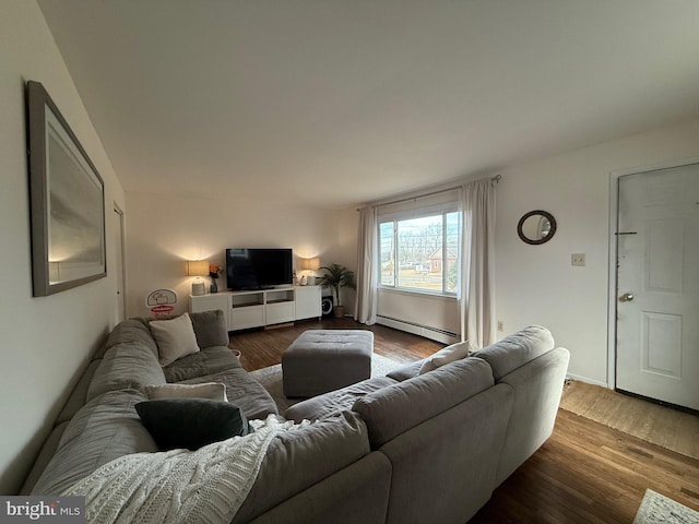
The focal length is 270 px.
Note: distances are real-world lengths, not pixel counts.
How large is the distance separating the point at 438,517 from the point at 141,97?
8.73 feet

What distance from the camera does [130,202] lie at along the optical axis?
13.2 ft

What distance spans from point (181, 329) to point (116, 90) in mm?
1753

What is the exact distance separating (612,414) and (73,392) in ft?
11.7

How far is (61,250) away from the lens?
118 cm

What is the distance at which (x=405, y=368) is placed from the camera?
2016 mm

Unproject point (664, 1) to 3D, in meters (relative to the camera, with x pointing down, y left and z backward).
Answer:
(-1.05, -1.27, -1.10)

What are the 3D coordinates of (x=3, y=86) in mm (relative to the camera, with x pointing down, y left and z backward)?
(-509, 1003, -795)

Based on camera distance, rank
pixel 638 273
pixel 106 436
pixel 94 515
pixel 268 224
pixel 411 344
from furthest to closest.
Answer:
pixel 268 224
pixel 411 344
pixel 638 273
pixel 106 436
pixel 94 515

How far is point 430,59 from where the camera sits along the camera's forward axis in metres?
1.39

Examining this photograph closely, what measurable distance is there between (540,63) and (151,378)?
262 centimetres

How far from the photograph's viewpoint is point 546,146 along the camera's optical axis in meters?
2.58

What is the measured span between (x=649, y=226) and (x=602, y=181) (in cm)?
53

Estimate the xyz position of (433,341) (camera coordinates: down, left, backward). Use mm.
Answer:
(1170, -1235, -4047)

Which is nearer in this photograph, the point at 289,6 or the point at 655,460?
the point at 289,6

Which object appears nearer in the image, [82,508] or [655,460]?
[82,508]

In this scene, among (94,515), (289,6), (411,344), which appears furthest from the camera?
(411,344)

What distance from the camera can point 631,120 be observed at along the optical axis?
6.89 ft

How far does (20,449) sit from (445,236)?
4.05 metres

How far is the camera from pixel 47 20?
1126 mm

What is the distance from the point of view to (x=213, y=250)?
4.66 meters

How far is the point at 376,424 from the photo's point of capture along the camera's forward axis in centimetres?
93

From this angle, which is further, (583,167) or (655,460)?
(583,167)
